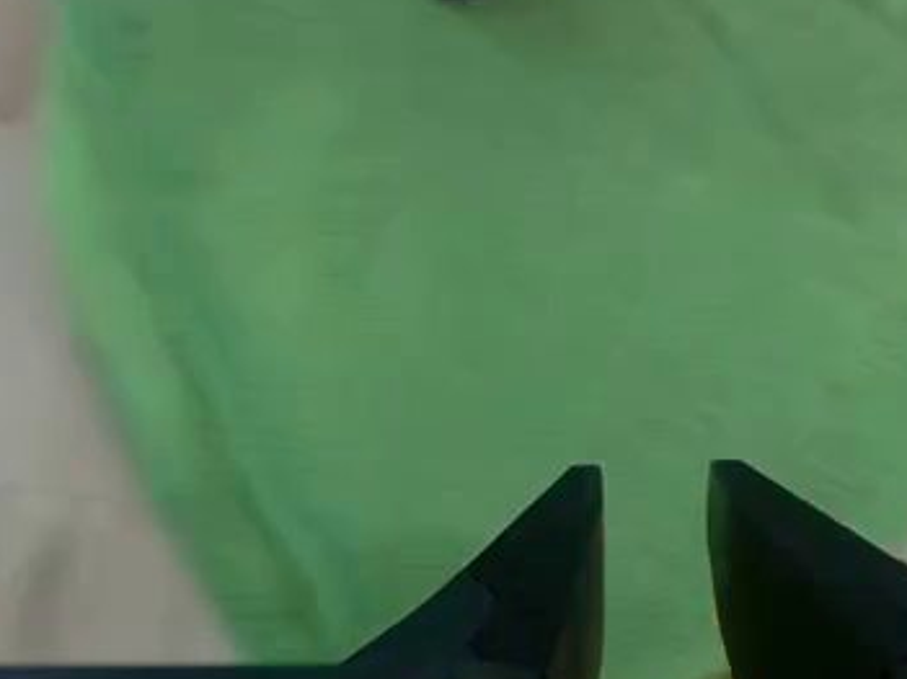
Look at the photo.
left/right distance from the fingertips to the green towel at (786,194)
Give it in millimetres. right: 38mm
Going by the picture from the wrist, should the gripper shift up or shift down to point at the green towel at (786,194)? up
Teleop check — nudging the hand 50mm forward, would it still be short of the green towel at (786,194)? (yes/no) yes
